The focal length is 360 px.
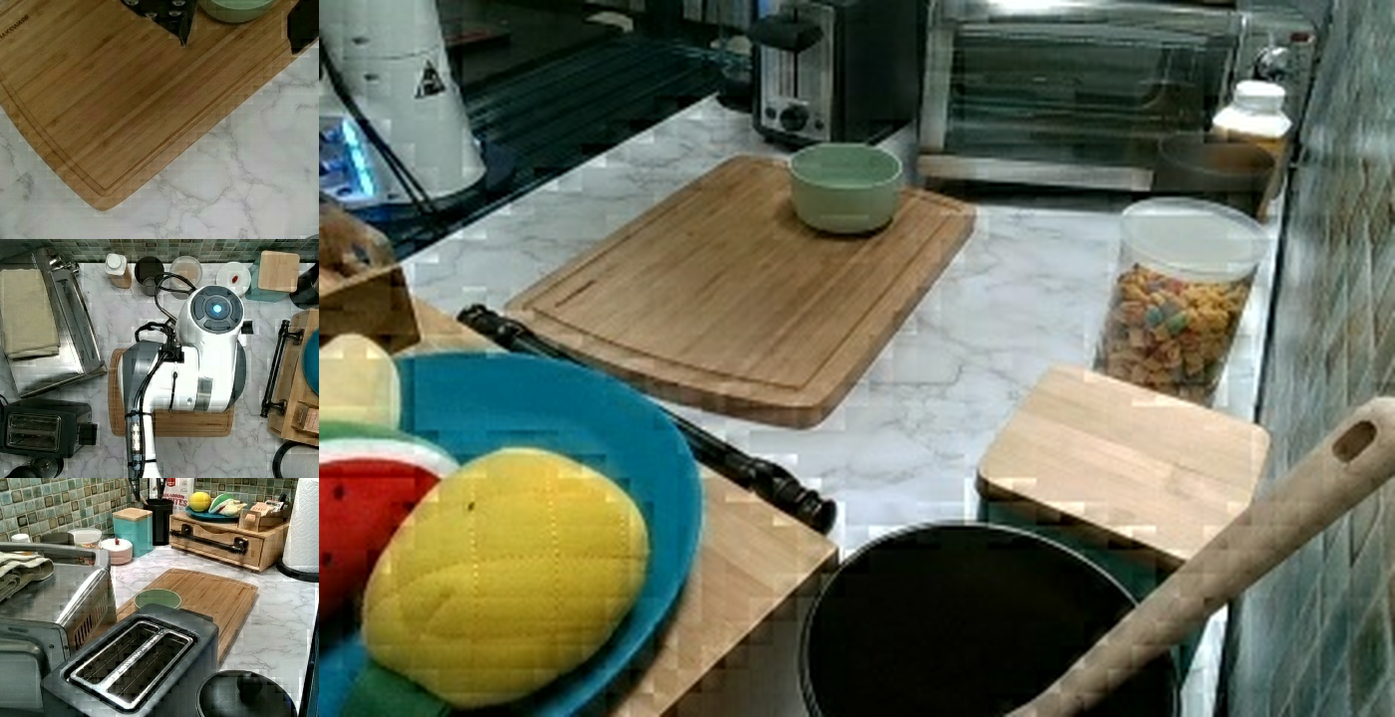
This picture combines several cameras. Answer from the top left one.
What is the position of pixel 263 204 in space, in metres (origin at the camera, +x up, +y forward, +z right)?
(-0.102, 0.435, 0.125)

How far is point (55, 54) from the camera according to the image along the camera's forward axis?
45.6 centimetres

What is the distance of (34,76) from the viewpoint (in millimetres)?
453

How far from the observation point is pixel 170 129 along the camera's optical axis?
0.437 meters

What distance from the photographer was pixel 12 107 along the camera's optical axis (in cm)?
45.1

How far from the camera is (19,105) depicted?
0.449 meters

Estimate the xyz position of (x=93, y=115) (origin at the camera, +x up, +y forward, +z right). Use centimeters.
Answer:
(0.5, 44.1, -8.0)

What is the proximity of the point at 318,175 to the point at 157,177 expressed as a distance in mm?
195

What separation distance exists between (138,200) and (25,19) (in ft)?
0.893

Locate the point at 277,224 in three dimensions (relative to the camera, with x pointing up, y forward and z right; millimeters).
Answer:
(-125, 432, 140)

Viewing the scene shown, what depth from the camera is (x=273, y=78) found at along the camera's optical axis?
45.2 centimetres

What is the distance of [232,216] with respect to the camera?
435 mm

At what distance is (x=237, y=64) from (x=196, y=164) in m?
0.132

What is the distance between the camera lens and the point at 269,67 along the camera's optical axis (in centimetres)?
43.5

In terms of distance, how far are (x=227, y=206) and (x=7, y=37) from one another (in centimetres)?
34.7

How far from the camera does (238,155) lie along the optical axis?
1.453 ft

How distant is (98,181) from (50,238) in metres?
0.093

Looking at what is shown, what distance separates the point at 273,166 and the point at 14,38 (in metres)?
0.363
